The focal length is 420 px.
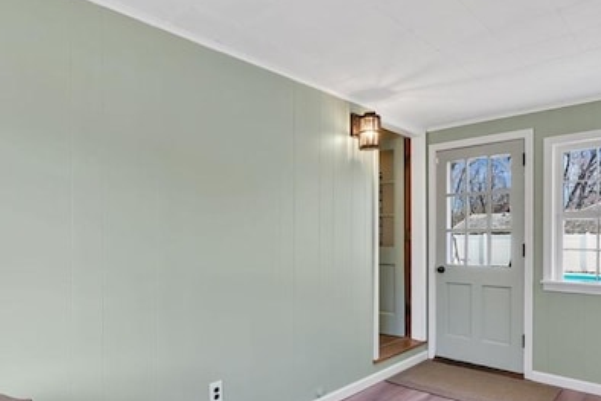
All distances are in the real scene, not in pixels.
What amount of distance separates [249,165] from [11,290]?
53.2 inches

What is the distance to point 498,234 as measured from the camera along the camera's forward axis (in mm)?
3725

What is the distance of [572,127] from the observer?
335 centimetres

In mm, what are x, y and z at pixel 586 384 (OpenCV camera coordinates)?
(2268, 1462, 3100)

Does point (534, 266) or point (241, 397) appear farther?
point (534, 266)

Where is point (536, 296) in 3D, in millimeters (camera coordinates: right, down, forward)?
(2006, 821, 3422)

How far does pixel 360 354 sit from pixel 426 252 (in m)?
1.35

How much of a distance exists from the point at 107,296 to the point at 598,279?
3.52 meters

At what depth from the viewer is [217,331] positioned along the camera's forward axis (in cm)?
233

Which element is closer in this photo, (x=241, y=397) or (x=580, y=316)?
(x=241, y=397)

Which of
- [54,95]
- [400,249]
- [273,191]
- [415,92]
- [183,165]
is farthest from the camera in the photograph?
[400,249]

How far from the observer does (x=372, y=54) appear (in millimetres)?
2572

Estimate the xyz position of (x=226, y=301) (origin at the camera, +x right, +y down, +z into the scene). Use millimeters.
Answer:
(-421, 586, 2388)

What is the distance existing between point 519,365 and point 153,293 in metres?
3.15

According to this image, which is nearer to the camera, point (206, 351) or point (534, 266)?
point (206, 351)

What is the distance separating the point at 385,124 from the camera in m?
3.82

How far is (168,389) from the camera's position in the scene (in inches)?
82.3

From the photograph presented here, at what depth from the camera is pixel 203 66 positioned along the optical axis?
2.41 meters

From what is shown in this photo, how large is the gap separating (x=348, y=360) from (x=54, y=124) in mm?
2483

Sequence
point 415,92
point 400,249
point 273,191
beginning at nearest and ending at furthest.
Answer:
point 273,191, point 415,92, point 400,249

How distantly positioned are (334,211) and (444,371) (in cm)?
188

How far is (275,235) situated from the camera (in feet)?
8.84

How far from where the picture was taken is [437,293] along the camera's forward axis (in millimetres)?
4064
